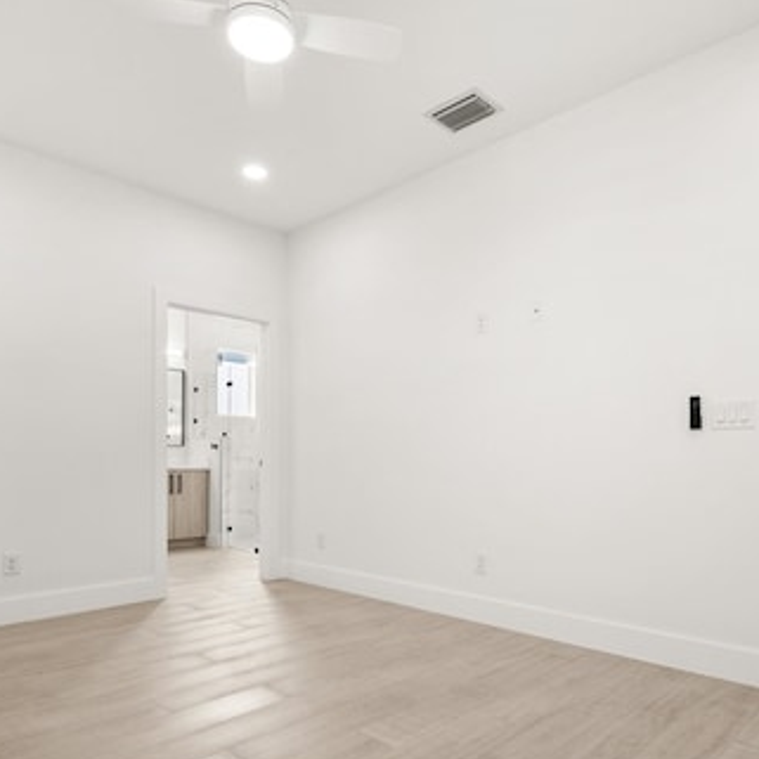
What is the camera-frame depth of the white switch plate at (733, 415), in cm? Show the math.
Opposite edges: (703, 415), (756, 415)
Physical size parallel to the image plane ~ 24.2 cm
Apparent size = 756 - 703 = 53 px
Focal length ~ 590 px
Depth = focal length * physical size / apparent size = 590 * 24.2 / 53 = 269.4 cm
